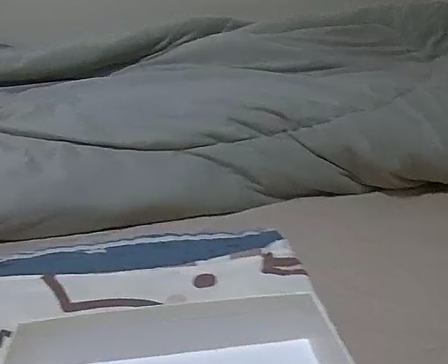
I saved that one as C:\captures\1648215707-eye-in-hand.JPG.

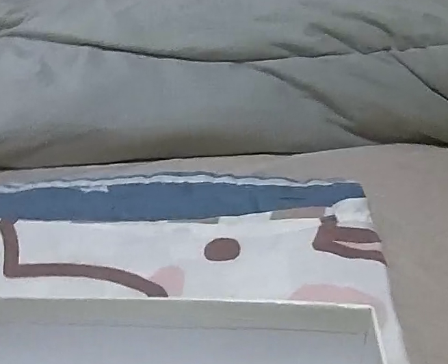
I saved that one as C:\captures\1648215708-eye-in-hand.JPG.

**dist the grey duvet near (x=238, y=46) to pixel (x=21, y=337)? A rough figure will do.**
39 cm.

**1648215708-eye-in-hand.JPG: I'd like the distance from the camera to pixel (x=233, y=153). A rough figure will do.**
54 cm.

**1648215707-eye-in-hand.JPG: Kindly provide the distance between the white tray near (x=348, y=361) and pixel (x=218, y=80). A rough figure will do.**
60 cm.

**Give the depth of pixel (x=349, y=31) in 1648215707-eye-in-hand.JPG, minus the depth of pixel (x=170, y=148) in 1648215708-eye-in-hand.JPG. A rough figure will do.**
52 cm.

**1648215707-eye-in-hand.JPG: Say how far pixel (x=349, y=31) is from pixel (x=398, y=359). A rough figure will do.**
80 cm.

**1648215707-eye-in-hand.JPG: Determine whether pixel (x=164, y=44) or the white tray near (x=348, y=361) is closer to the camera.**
The white tray near (x=348, y=361).

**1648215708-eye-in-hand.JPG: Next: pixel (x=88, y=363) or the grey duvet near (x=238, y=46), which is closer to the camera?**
Pixel (x=88, y=363).

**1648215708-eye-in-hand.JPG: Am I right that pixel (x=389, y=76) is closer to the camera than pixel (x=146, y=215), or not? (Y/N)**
N.

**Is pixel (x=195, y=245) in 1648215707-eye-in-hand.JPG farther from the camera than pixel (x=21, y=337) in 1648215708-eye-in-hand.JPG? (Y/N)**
Y.

